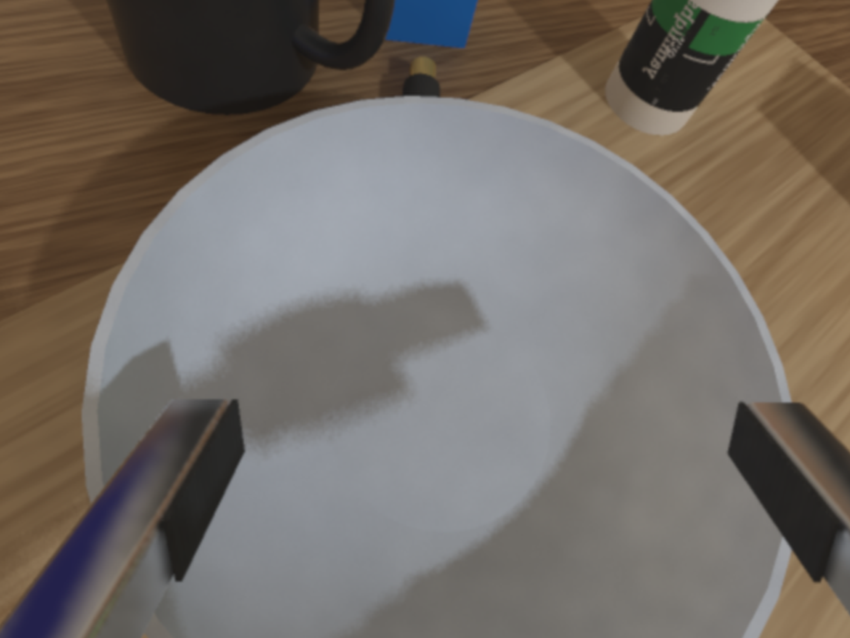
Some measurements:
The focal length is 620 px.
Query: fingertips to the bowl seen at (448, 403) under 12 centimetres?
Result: yes
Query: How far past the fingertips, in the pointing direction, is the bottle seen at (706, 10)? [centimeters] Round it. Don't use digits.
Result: fourteen centimetres
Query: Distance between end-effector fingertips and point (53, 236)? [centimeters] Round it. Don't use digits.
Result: sixteen centimetres
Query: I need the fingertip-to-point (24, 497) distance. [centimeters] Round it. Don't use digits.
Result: thirteen centimetres
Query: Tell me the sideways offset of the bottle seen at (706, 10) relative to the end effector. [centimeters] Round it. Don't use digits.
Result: right: nine centimetres
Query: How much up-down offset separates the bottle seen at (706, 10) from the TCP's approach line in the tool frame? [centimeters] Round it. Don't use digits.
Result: up: nine centimetres
